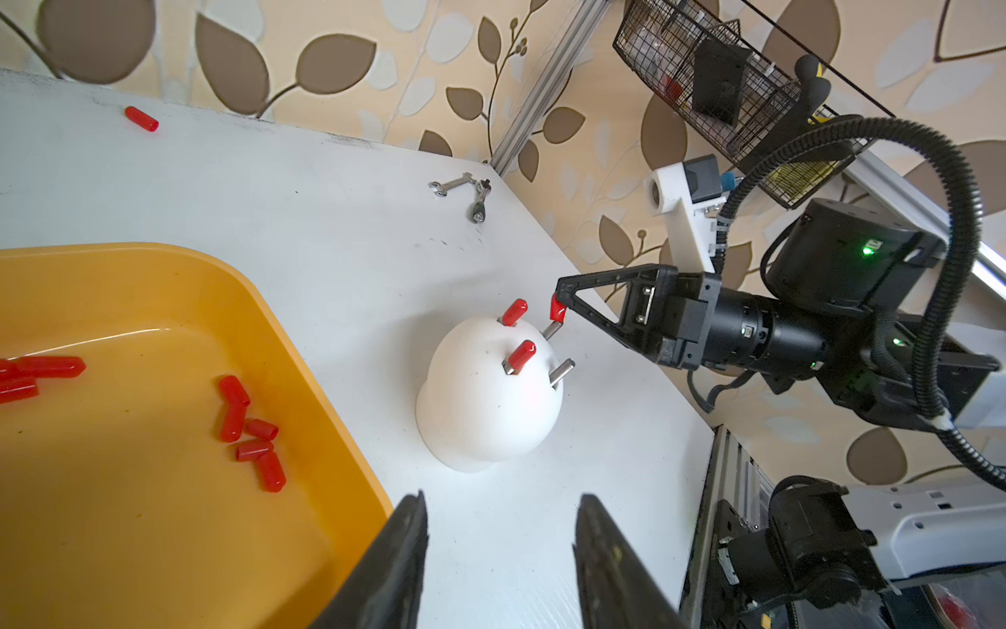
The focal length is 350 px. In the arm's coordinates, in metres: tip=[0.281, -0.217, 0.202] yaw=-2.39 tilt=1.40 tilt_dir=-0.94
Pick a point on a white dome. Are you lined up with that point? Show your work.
White dome: at (479, 430)
Where the gripper would land if it went straight down: below the picture
Offset right in the picture: about 0.052 m
Offset up in the picture: about 0.106 m
Picture right, in the arm's axes = (cos(yaw), sin(yaw)) = (cos(-2.39), sin(-2.39)) = (-0.731, -0.683)
Picture up, in the arm's axes = (-sin(yaw), cos(yaw)) = (0.683, -0.731)
Move = offset right * picture right + offset up * picture up = 0.052 * (-0.731, -0.683) + 0.106 * (0.683, -0.731) = (0.034, -0.113) m
New position = tip + move = (0.281, -0.217) + (0.034, -0.113) = (0.315, -0.330) m
Length of the move = sqrt(0.034^2 + (-0.113)^2) = 0.118 m
Lined up (within 0.02 m)? 0.118 >= 0.02, so no
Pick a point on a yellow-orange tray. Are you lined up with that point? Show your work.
Yellow-orange tray: at (135, 518)
Where the gripper would land if it went straight down: below the picture
Offset right in the picture: about -0.110 m
Offset up in the picture: about 0.039 m
Picture right, in the arm's axes = (cos(yaw), sin(yaw)) = (cos(-2.39), sin(-2.39)) = (-0.731, -0.683)
Picture up, in the arm's axes = (-sin(yaw), cos(yaw)) = (0.683, -0.731)
Move = offset right * picture right + offset up * picture up = -0.110 * (-0.731, -0.683) + 0.039 * (0.683, -0.731) = (0.107, 0.047) m
New position = tip + move = (0.281, -0.217) + (0.107, 0.047) = (0.388, -0.170) m
Length of the move = sqrt(0.107^2 + 0.047^2) = 0.117 m
Lined up (within 0.02 m)? 0.117 >= 0.02, so no
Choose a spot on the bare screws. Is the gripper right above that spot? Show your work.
Bare screws: at (561, 374)
Where the gripper would land if it went straight down: below the picture
Offset right in the picture: about 0.098 m
Offset up in the picture: about 0.143 m
Picture right, in the arm's axes = (cos(yaw), sin(yaw)) = (cos(-2.39), sin(-2.39)) = (-0.731, -0.683)
Picture up, in the arm's axes = (-sin(yaw), cos(yaw)) = (0.683, -0.731)
Move = offset right * picture right + offset up * picture up = 0.098 * (-0.731, -0.683) + 0.143 * (0.683, -0.731) = (0.026, -0.171) m
New position = tip + move = (0.281, -0.217) + (0.026, -0.171) = (0.307, -0.388) m
Length of the move = sqrt(0.026^2 + (-0.171)^2) = 0.173 m
Lined up (within 0.02 m)? 0.173 >= 0.02, so no
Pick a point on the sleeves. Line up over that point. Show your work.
Sleeves: at (233, 424)
Where the gripper would land if it went straight down: below the picture
Offset right in the picture: about -0.094 m
Offset up in the picture: about 0.093 m
Picture right, in the arm's axes = (cos(yaw), sin(yaw)) = (cos(-2.39), sin(-2.39)) = (-0.731, -0.683)
Picture up, in the arm's axes = (-sin(yaw), cos(yaw)) = (0.683, -0.731)
Move = offset right * picture right + offset up * picture up = -0.094 * (-0.731, -0.683) + 0.093 * (0.683, -0.731) = (0.132, -0.004) m
New position = tip + move = (0.281, -0.217) + (0.132, -0.004) = (0.413, -0.221) m
Length of the move = sqrt(0.132^2 + (-0.004)^2) = 0.132 m
Lined up to begin with (within 0.02 m)? 0.132 >= 0.02, so no
